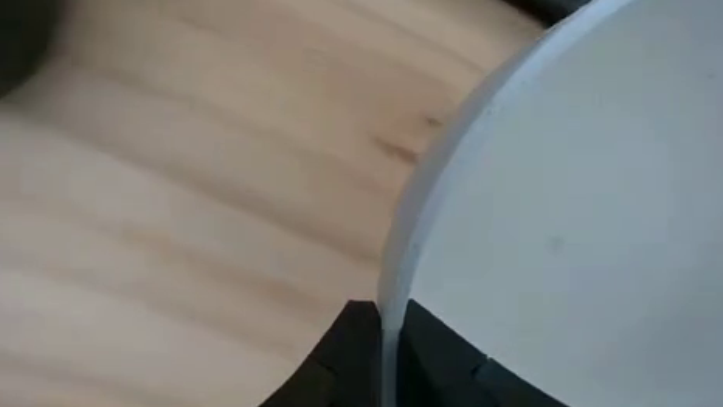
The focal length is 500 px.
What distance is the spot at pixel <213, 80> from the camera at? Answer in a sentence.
The picture puts the spot at pixel <213, 80> at a depth of 8.6 inches.
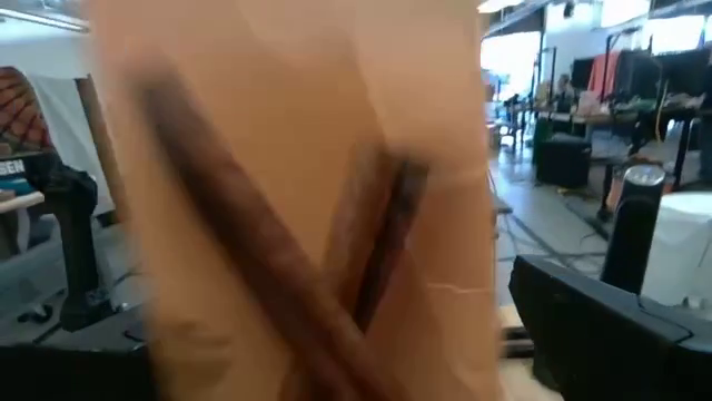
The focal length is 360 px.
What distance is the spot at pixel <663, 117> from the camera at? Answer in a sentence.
The picture puts the spot at pixel <663, 117> at a depth of 147.5 inches.
